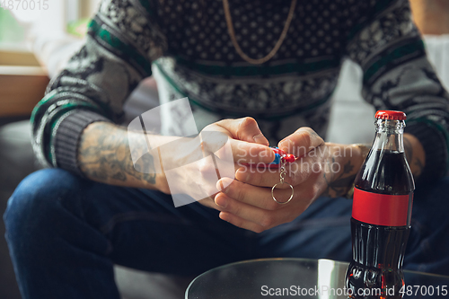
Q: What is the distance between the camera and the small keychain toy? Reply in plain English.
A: Along the camera's viewing axis, the small keychain toy is 58.8 cm out.
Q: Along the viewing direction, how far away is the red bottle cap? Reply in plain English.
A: From the lens, the red bottle cap is about 51.5 cm away.
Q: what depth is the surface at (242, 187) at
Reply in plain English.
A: From the lens, the surface at (242, 187) is about 60.5 cm away.
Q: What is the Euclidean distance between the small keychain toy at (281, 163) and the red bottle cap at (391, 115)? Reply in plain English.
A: The red bottle cap at (391, 115) lies at a distance from the small keychain toy at (281, 163) of about 13.5 cm.
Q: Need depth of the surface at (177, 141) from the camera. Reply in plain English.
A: From the lens, the surface at (177, 141) is about 66.5 cm away.
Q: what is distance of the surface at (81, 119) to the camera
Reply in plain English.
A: In this image, the depth of the surface at (81, 119) is roughly 75.8 cm.
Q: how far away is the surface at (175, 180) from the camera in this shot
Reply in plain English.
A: The camera depth at the surface at (175, 180) is 67.6 cm.
